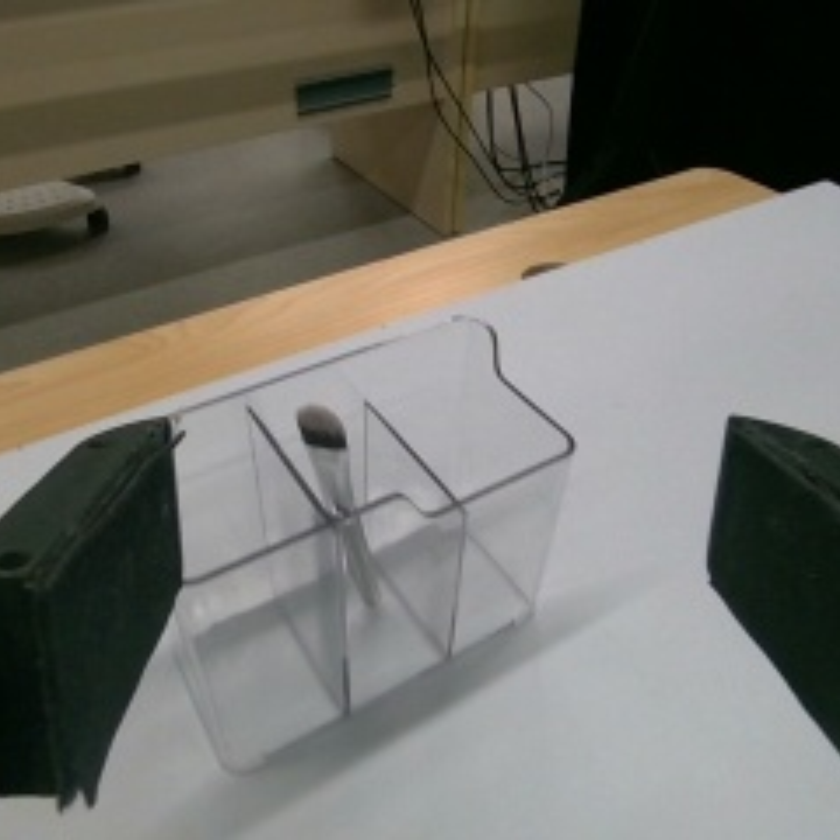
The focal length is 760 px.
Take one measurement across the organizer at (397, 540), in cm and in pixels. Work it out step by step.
Real span ≈ 11.2 cm
Edges: (310, 367), (418, 674)
Apparent span = √((418 - 310)² + (674 - 367)²) = 325 px
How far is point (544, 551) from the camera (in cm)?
26.2
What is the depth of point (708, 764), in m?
0.24
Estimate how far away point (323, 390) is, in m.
0.24
